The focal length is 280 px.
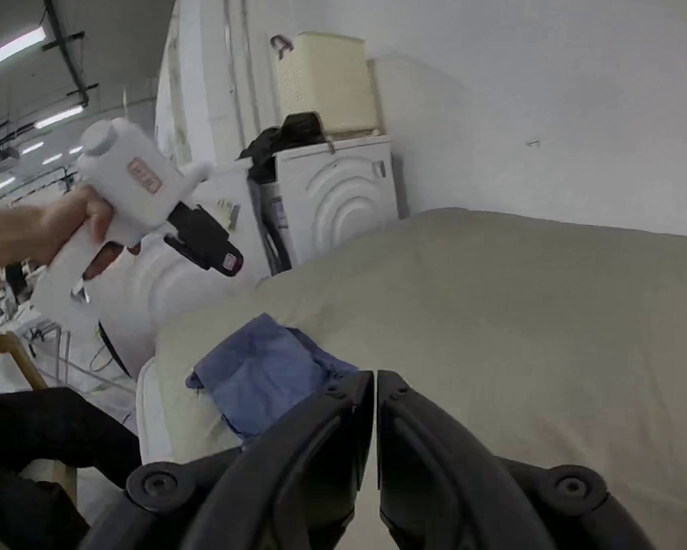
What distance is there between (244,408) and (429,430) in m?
0.343

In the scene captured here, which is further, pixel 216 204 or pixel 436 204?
pixel 436 204

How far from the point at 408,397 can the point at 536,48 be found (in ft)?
3.648

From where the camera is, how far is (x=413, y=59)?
3.135ft

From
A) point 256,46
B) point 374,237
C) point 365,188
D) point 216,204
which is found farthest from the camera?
point 256,46

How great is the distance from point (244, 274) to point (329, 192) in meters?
0.407

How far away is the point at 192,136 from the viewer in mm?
1809

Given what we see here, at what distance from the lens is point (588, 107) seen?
0.550 metres

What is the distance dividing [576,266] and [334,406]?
0.629m

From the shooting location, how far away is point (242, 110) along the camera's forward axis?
1.467m

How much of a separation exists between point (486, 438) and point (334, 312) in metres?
0.360

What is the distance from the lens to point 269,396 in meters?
0.358

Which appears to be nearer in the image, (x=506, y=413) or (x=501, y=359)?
(x=506, y=413)

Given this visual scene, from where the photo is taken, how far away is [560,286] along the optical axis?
0.422 meters

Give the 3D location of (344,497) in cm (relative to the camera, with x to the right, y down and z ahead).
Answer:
(-0.2, 7.9, 8.1)

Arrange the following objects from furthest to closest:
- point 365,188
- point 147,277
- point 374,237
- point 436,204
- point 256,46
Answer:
point 256,46, point 436,204, point 365,188, point 374,237, point 147,277

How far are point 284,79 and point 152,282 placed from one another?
0.959 metres

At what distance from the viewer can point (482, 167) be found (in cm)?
95.5

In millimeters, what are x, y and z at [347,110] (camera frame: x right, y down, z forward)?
(4, -684, 1052)

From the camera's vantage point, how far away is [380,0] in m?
0.905

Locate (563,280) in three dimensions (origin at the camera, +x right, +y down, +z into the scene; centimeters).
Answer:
(42.3, 2.0, 43.7)

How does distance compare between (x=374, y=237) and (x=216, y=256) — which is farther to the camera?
(x=374, y=237)

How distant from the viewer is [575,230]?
650mm
